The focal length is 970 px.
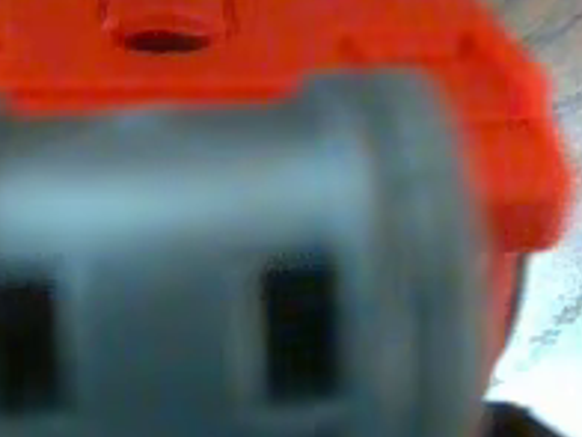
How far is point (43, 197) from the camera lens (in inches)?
2.46

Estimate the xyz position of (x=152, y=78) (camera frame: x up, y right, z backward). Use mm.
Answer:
(11, -11, -77)

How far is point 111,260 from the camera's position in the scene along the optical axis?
6.3 centimetres

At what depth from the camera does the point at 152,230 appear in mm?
63

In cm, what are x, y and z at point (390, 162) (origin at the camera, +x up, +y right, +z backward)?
(0.4, 0.6, -6.7)

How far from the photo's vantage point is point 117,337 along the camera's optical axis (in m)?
0.06

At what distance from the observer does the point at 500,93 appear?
81mm

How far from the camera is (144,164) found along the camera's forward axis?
0.213ft

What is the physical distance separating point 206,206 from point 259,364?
11mm

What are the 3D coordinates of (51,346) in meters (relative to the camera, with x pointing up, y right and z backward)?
(-0.009, -0.016, -0.064)

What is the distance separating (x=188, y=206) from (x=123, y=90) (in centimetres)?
1.6

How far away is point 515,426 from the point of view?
93mm

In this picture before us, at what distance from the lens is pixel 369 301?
6.7 cm

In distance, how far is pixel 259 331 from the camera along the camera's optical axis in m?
0.07

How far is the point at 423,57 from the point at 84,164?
3.3cm
